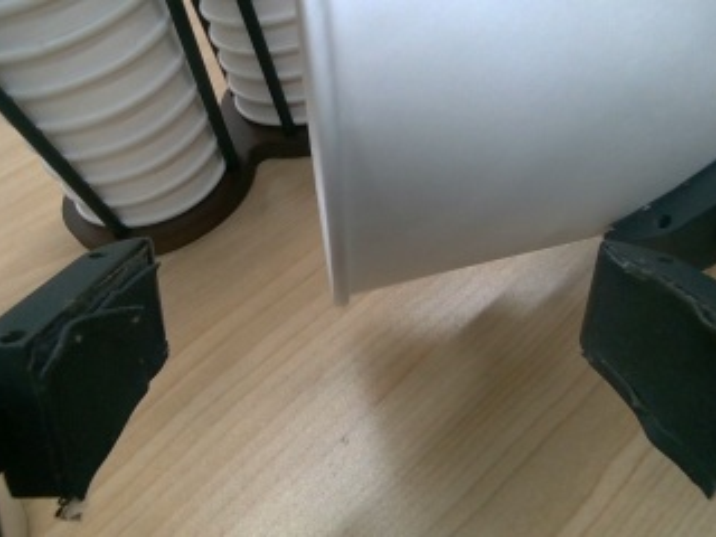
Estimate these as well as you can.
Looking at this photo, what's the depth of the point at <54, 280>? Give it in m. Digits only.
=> 0.077
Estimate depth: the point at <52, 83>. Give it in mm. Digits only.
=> 174
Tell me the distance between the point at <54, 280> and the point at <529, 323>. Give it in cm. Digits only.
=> 16.1
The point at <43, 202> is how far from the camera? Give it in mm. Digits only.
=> 280
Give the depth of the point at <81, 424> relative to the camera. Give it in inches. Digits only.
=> 2.8
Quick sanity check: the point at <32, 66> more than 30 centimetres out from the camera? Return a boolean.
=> false
